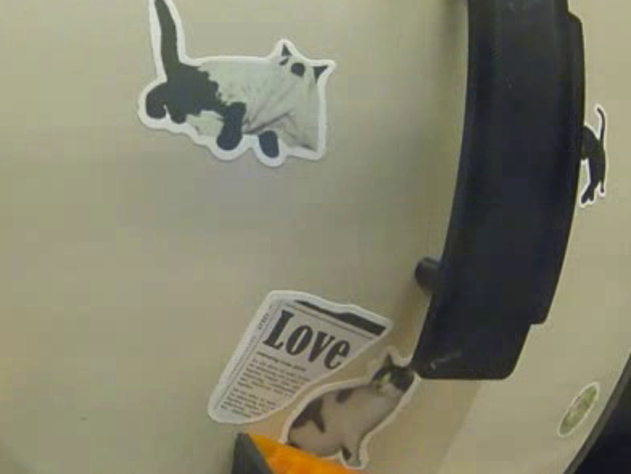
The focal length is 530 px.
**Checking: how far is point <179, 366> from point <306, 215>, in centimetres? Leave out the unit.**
6.0

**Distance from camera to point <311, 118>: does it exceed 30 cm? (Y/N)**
N

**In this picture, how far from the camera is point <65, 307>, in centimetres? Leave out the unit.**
12.6

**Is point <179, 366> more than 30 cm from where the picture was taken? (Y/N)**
N

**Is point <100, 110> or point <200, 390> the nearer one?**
point <100, 110>

